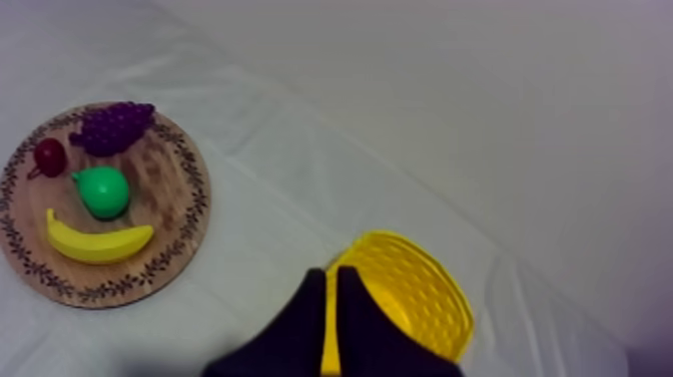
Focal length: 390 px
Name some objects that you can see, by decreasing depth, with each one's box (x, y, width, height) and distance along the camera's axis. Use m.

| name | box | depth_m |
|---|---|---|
| yellow plastic basket | [321, 231, 153, 144] | 0.492 |
| round wooden plate | [0, 103, 210, 205] | 0.481 |
| purple grape bunch | [69, 102, 85, 55] | 0.436 |
| red toy fruit | [27, 138, 40, 41] | 0.392 |
| green toy fruit | [72, 166, 57, 54] | 0.390 |
| yellow banana | [46, 209, 107, 55] | 0.375 |

